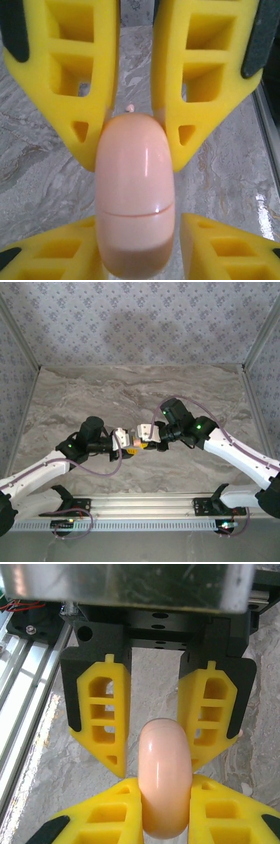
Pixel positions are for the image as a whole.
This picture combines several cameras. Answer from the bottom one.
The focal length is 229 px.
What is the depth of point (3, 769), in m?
0.265
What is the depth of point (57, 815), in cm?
6.5
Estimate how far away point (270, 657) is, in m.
0.433
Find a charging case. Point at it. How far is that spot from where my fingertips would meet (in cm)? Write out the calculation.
Where the fingertips would meet: at (165, 790), depth ~ 9.3 cm
Charging case: at (163, 751), depth ~ 8.1 cm
Ahead = object depth - fingertip depth = 8.1 - 9.3 = -1.2 cm
Right of the fingertips ~ -0.1 cm
Down from the fingertips ~ -1.9 cm
Straight-line distance = sqrt(ahead**2 + right**2 + down**2) = sqrt((-1.2)**2 + (-0.1)**2 + (-1.9)**2) = 2.2 cm
